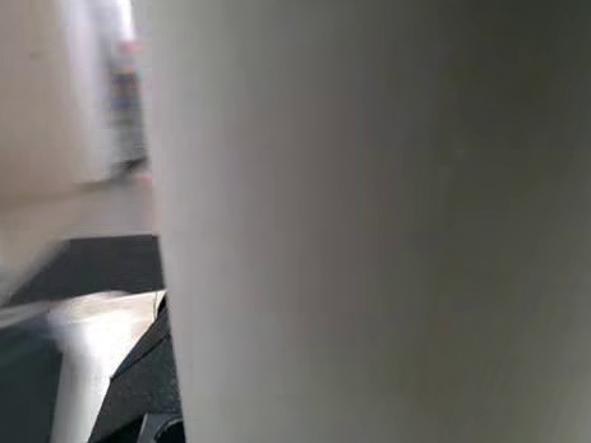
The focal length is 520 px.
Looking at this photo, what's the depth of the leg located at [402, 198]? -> Close to 2.0 in.
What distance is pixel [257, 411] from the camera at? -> Close to 2.4 in.
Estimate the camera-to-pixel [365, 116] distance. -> It's roughly 2.0 in from the lens.
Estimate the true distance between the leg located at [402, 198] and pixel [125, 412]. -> It's about 1.9 in.
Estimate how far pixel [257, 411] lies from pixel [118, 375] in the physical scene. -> Around 1.4 in, point to point.
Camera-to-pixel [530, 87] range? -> I'd estimate 2.0 in.
